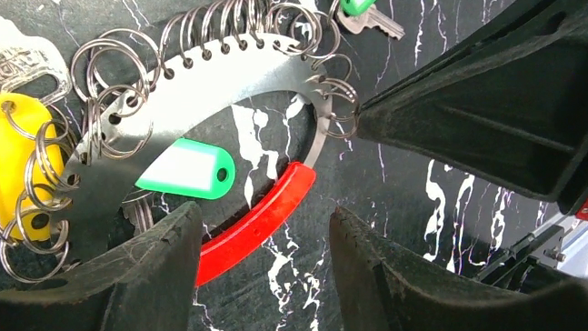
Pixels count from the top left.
### Answer farther or closer: relative to the camera, which way must the yellow-headed key at (3,145) move to reach the red plastic segment at (230,247)?
farther

### Is the small green tag at (190,171) too big across to fit between gripper fingers set to 0.4 inches? Yes or no?
yes

### If the robot picked up the yellow-headed key at (3,145), which horizontal direction would it need to carry it to reach the red plastic segment at (230,247)?
right

### In this wrist-camera shot, is the yellow-headed key at (3,145) to the right or the left of the small green tag at (190,171)?
left

### In the image, to move the small green tag at (190,171) to the red plastic segment at (230,247), is the direction down or up?
down

### To get to the yellow-headed key at (3,145), what vertical direction in the photo does the red plastic segment at (230,247) need to move in?
up

